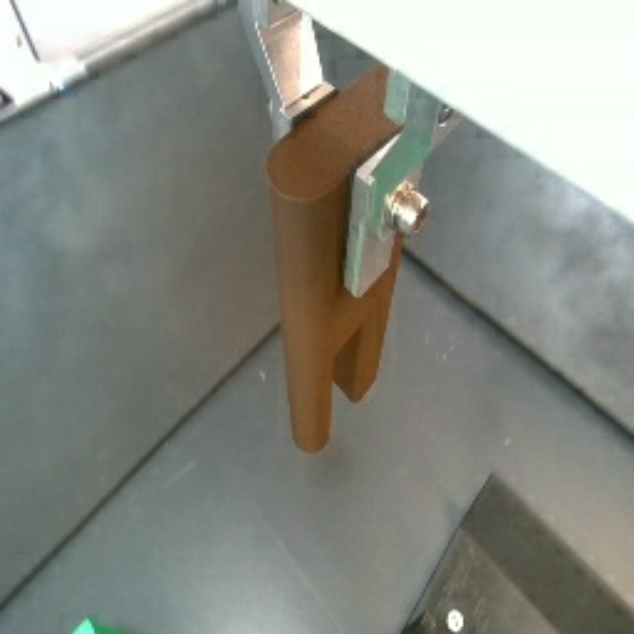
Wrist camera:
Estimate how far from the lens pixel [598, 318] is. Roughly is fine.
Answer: 33 centimeters.
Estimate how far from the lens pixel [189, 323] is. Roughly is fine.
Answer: 33 centimeters.
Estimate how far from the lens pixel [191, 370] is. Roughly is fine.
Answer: 34 centimeters.
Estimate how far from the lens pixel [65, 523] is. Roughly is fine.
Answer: 29 centimeters.
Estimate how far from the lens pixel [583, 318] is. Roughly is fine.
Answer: 34 centimeters.
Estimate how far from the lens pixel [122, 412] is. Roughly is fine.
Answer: 31 centimeters.
